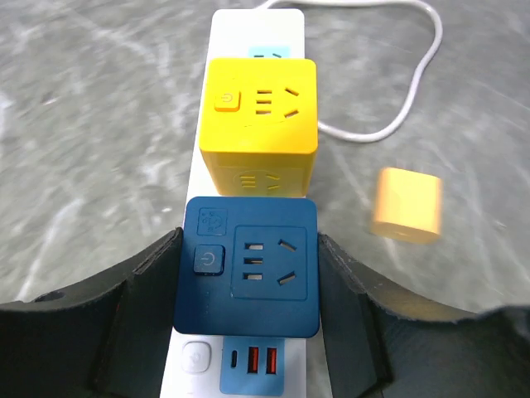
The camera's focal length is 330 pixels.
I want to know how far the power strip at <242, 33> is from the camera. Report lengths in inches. around 10.2 in
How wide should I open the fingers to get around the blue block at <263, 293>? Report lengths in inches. around 2.2 in
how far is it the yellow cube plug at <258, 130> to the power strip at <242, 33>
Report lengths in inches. around 5.6 in
